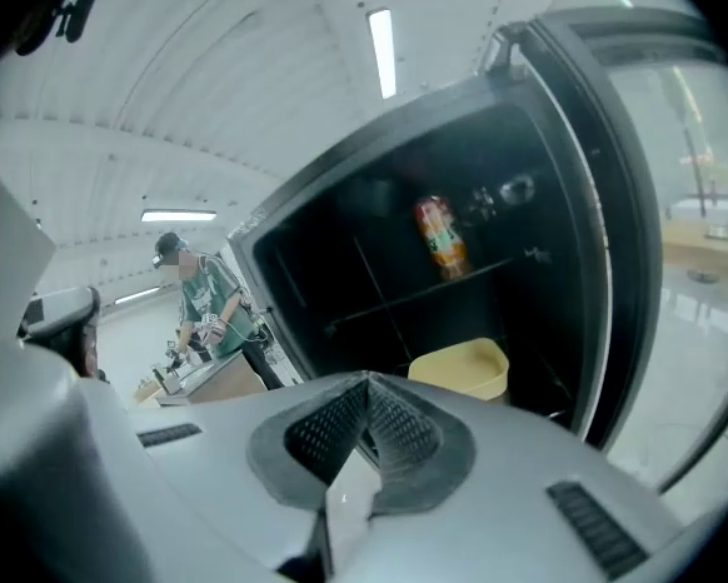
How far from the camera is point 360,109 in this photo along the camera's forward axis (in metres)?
1.973

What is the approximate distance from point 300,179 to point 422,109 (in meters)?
0.118

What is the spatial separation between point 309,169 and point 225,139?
2640 mm

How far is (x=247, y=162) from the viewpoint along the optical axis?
210.2 centimetres

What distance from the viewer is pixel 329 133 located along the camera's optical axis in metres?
2.332

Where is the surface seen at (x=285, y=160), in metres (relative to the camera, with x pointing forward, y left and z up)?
(2.549, 1.278, 2.104)

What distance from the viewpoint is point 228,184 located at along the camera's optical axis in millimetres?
2314

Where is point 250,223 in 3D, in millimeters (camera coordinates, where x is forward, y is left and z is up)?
(186, 127, 75)

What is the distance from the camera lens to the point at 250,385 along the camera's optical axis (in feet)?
3.562

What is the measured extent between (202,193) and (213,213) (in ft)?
1.171

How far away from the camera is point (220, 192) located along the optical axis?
237.3 centimetres

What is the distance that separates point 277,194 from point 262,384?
1410 mm

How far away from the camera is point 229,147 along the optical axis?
5.439ft

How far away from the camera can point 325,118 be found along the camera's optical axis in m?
1.970

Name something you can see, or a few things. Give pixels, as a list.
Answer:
- colourful bottle (438, 237)
